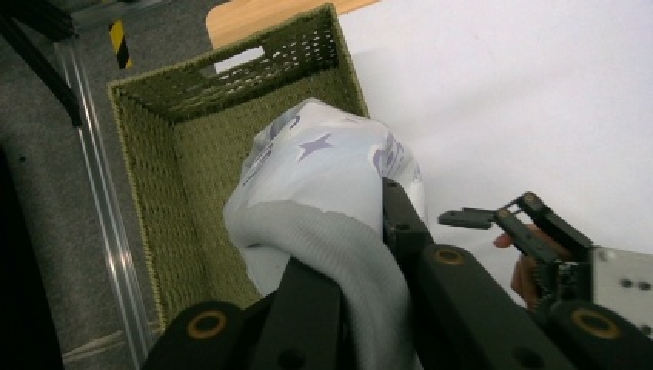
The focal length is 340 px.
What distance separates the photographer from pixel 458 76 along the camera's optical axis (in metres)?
0.439

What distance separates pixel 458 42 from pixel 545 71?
118 mm

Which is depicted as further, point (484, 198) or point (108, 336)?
point (108, 336)

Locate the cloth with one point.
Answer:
(324, 171)

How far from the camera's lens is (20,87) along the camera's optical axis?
1.274 meters

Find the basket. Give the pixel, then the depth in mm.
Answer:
(185,171), 456 mm

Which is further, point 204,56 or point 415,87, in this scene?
point 415,87

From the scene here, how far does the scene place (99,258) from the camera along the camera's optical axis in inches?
46.17

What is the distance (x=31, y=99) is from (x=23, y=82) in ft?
0.259

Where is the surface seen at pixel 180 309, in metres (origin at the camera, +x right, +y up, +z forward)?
(-0.155, -0.131, 0.353)

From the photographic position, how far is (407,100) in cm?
44.3

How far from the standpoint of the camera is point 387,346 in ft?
0.228

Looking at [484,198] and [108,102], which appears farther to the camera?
[108,102]

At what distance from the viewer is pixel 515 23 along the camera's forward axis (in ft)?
1.441

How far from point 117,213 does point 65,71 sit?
58.9 centimetres

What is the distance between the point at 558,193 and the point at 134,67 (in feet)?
4.502

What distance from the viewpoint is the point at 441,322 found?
6.2cm

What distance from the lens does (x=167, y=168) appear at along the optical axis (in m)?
0.421

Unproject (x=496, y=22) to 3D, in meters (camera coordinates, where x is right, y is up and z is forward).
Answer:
(0.226, 0.217, 0.442)
